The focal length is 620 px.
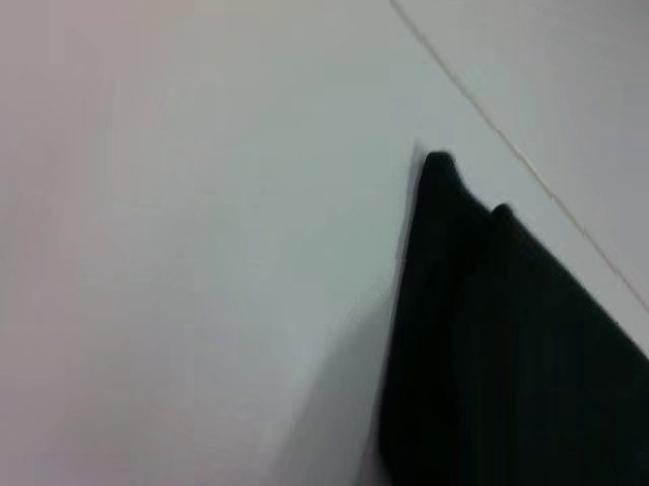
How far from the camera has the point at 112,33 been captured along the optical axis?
0.19 meters

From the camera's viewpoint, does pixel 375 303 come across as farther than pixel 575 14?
No

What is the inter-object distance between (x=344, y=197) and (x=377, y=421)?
0.284 ft

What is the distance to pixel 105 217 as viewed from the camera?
0.557 feet

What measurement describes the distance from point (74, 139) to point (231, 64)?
0.244ft

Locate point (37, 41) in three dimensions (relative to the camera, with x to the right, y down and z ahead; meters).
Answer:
(-0.077, -0.057, 0.171)

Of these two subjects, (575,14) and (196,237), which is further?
(575,14)

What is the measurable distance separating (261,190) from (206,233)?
0.03m

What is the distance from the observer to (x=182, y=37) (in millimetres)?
211

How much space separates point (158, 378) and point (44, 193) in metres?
0.06

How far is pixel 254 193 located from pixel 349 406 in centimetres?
8.1

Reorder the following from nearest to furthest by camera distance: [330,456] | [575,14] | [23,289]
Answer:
[23,289] < [330,456] < [575,14]

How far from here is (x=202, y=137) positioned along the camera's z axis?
7.98 inches

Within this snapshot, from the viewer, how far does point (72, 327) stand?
15.5 centimetres

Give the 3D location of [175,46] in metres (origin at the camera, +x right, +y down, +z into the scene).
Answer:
(-0.047, -0.067, 0.208)

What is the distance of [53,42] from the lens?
0.574 feet

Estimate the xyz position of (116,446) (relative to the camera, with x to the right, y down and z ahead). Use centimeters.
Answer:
(-5.0, 4.9, 15.4)

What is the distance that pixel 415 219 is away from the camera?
0.27 m

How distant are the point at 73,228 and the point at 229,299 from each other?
51 millimetres

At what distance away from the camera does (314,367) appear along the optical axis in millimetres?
209

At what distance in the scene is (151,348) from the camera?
16.8 cm

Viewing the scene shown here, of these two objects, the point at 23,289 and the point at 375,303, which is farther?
the point at 375,303

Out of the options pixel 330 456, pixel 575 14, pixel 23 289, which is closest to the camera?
pixel 23 289
